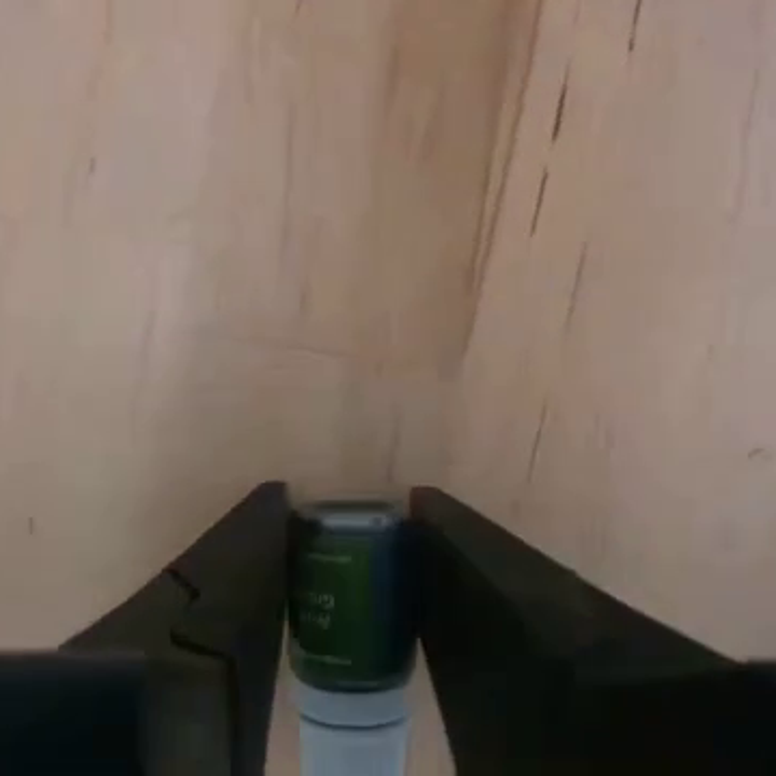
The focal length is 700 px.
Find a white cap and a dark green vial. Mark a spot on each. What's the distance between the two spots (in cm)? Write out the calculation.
White cap: at (354, 723), depth ≈ 9.5 cm
Dark green vial: at (350, 535), depth ≈ 9.1 cm
Gap in the image plane ≈ 2.6 cm
Depth gap = 9.5 − 9.1 = 0.4 cm
Total distance = √(gap in the image plane² + depth gap²) = √(2.6² + 0.4²) = 2.6 cm
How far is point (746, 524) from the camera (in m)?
0.109
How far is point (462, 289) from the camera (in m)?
0.107
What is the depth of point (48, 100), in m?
0.104
